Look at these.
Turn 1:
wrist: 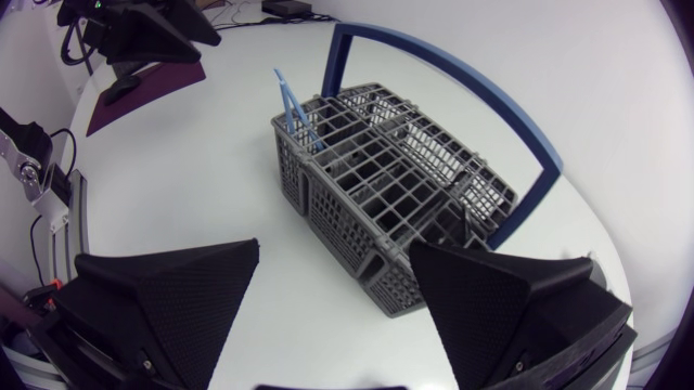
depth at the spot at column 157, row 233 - 25.6 centimeters.
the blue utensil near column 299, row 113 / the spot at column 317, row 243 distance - 14.8 centimeters.
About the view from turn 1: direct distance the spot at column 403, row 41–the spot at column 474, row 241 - 15.4 centimeters.
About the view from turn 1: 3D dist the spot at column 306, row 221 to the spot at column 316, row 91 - 29.3 centimeters.
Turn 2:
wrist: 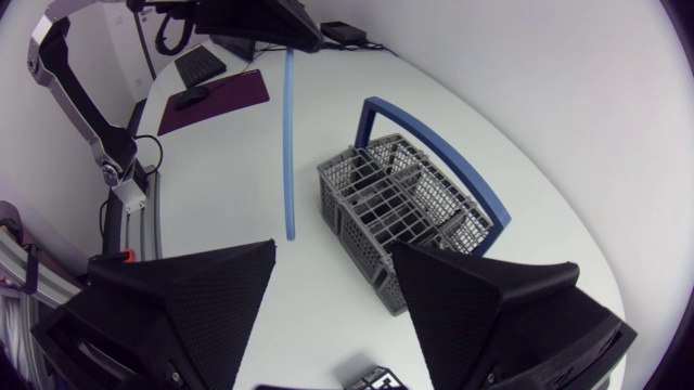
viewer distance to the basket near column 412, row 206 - 29.1 centimeters.
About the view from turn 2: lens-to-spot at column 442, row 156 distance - 21.0 centimeters.
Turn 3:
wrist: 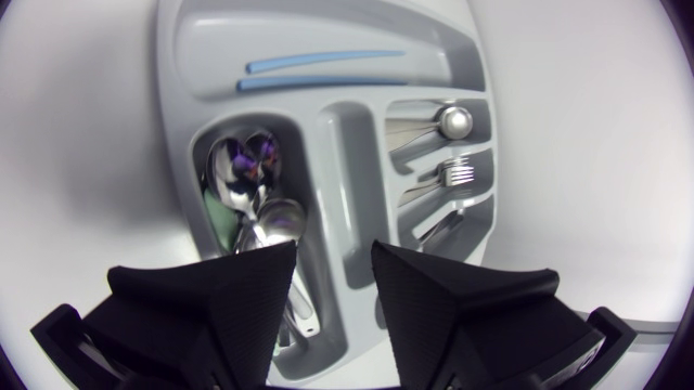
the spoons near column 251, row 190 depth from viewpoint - 12.1 centimeters.
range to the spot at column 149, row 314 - 4.0 centimeters.
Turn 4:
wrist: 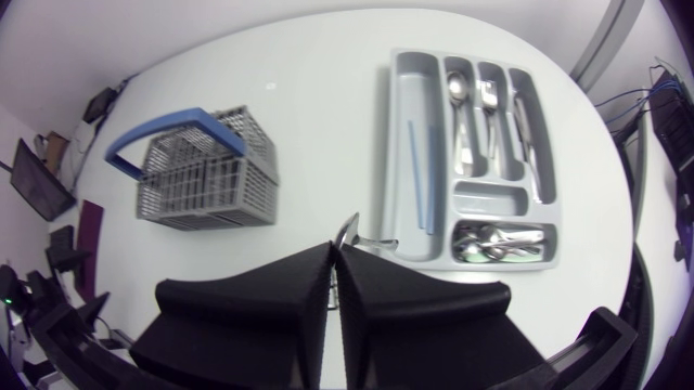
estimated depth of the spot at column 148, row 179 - 31.2 centimeters.
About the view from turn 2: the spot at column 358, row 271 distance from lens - 35.7 centimeters.
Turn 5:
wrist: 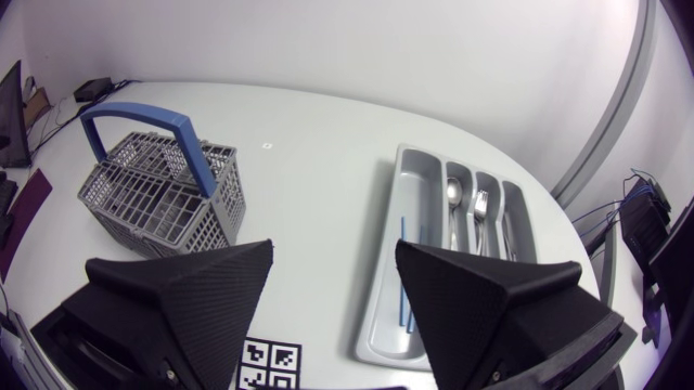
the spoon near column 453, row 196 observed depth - 41.3 centimeters.
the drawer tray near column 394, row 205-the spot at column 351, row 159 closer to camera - The drawer tray near column 394, row 205.
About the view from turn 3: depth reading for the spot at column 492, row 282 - 5.3 centimeters.
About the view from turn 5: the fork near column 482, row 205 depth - 41.2 centimeters.
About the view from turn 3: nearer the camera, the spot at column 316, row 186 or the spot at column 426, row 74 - The spot at column 316, row 186.
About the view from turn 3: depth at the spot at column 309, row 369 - 15.1 centimeters.
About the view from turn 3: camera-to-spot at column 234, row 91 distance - 13.5 centimeters.
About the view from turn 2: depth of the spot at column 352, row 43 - 94.5 centimeters.
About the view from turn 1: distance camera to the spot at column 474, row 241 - 16.6 centimeters.
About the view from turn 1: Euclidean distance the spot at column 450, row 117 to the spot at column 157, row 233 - 56.4 centimeters.
